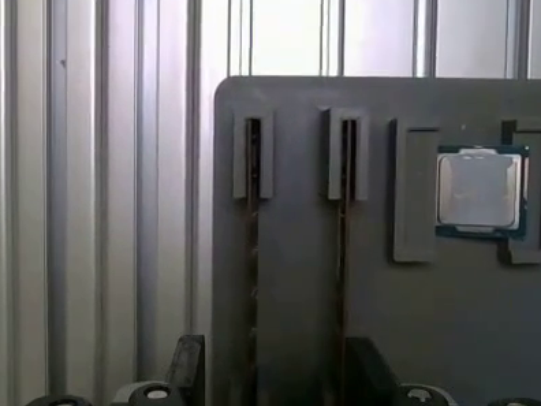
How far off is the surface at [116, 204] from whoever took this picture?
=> Depth: 23.0 cm.
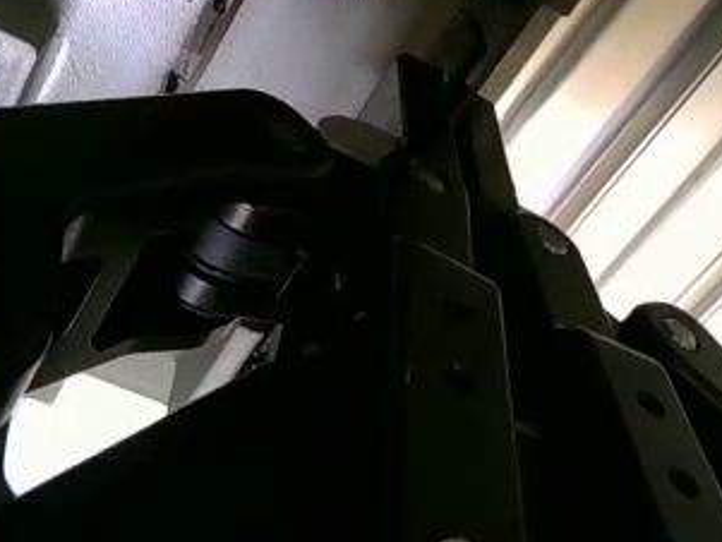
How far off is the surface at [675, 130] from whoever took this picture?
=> Depth: 17.6 cm.
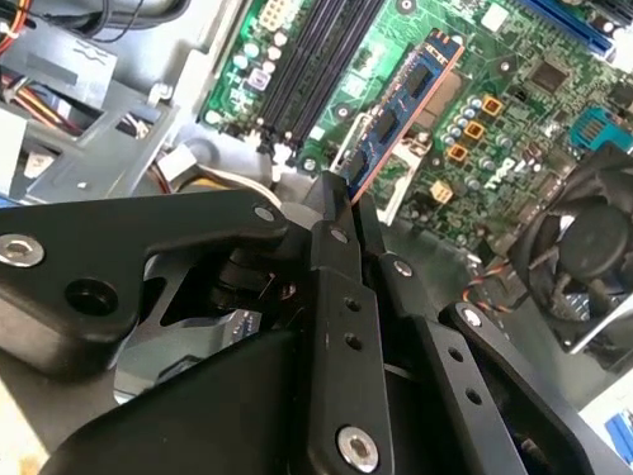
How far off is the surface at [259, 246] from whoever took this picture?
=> Depth: 10.6 cm.
